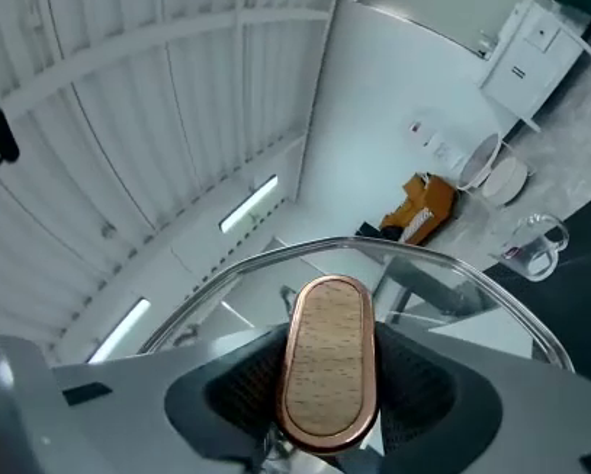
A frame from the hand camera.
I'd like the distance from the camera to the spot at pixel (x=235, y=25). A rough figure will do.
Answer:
53 inches.
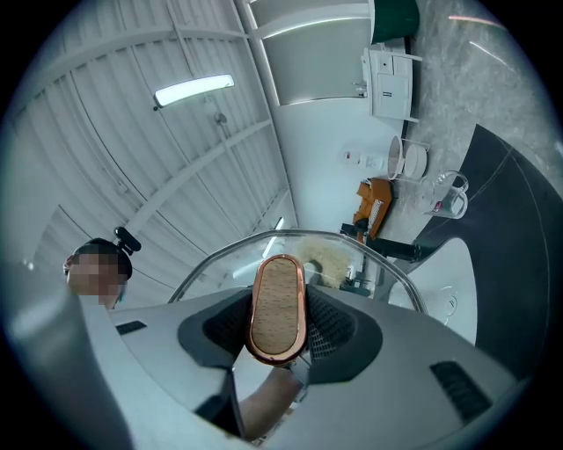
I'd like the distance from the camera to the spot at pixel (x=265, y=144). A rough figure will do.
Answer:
111 inches.
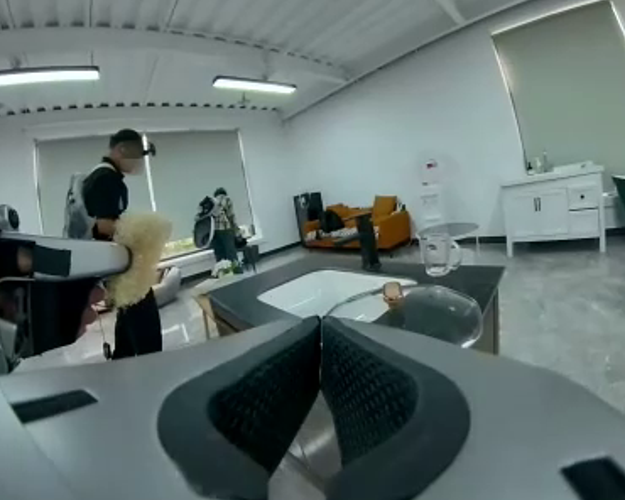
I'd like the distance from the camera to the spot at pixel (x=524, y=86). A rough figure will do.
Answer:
77 inches.
